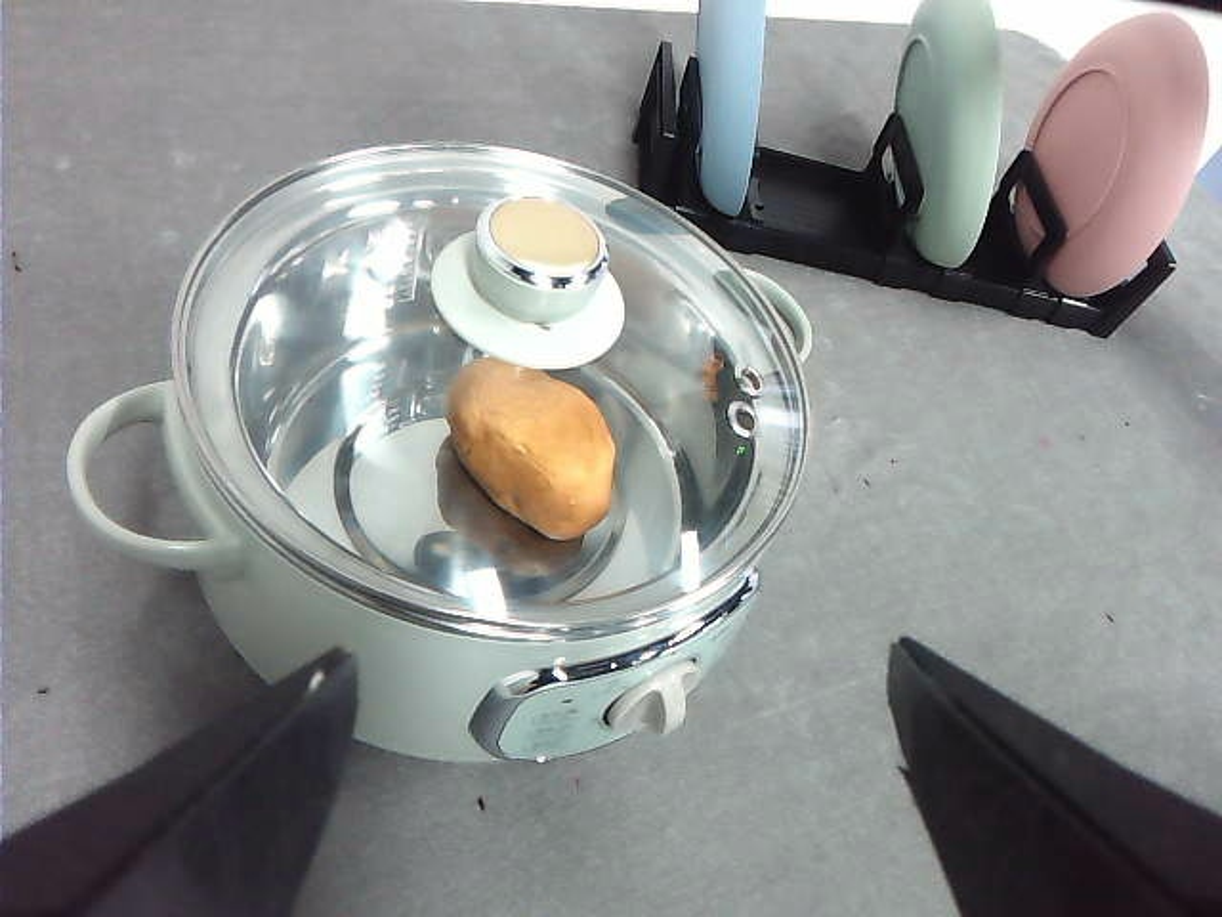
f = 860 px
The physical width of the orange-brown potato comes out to nine centimetres.
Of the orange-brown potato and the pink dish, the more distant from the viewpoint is the pink dish.
